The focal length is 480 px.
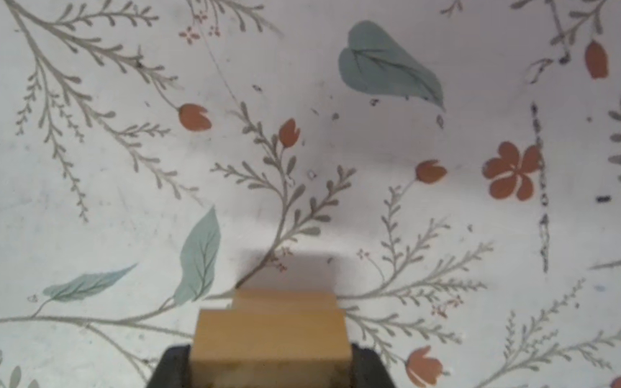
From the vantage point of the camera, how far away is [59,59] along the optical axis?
13.1cm

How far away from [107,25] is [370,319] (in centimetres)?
11.2

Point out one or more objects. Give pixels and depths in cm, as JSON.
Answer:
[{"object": "natural-wood cube", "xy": [270, 335], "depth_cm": 10.0}]

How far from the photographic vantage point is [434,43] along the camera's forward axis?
0.443 feet

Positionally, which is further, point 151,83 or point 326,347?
point 151,83

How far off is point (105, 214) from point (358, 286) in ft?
0.255

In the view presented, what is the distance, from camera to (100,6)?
0.419 ft

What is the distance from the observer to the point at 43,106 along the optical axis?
13.4 cm

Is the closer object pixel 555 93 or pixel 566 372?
pixel 555 93

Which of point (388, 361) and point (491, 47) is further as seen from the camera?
point (388, 361)

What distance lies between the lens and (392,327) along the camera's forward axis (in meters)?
0.155

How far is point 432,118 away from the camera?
0.140 metres

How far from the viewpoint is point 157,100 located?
0.444 ft

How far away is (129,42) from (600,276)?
15.1 centimetres

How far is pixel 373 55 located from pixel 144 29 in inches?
2.60

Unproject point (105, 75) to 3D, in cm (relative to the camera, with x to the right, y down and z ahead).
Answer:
(-6.0, -3.2, 13.3)

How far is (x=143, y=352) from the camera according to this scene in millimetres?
154

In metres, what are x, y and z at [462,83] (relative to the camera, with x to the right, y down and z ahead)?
(0.043, -0.030, 0.138)
